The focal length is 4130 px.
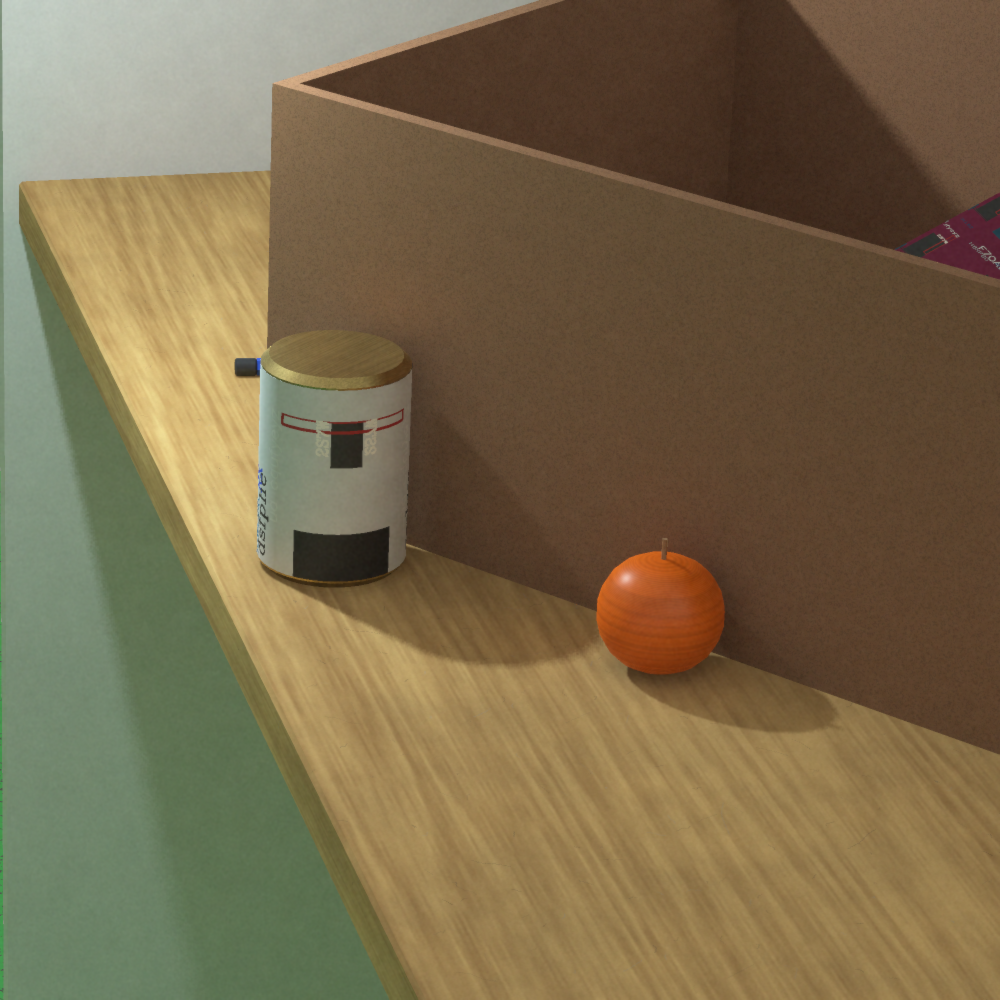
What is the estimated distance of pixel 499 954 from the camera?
1690 millimetres

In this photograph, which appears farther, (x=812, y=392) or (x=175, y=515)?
(x=175, y=515)

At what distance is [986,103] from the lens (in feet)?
7.399

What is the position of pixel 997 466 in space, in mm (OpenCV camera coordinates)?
(221, -15, 1837)

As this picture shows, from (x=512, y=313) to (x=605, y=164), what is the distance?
30.8 cm

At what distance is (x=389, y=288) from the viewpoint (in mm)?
2036

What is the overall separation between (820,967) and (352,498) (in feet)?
1.373

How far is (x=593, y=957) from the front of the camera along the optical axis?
1.691 metres

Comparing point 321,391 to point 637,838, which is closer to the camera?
point 637,838

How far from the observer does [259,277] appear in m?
2.434

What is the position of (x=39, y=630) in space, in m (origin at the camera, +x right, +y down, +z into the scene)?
(-0.301, 0.085, 2.702)

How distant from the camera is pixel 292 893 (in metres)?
2.827

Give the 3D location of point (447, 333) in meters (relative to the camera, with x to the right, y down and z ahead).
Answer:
(-0.026, -0.081, 2.020)

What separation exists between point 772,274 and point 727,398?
0.227 ft

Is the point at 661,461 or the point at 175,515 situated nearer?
the point at 661,461

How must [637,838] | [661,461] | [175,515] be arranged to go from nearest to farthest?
[637,838]
[661,461]
[175,515]

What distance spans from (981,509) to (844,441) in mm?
76

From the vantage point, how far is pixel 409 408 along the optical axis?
2.016 meters

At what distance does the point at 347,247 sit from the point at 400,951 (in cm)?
47.3

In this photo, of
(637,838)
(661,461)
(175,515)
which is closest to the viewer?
(637,838)

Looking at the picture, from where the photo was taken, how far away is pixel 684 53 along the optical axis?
2311 millimetres

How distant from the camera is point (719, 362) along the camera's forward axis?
191.9 centimetres

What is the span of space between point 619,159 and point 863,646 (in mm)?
466
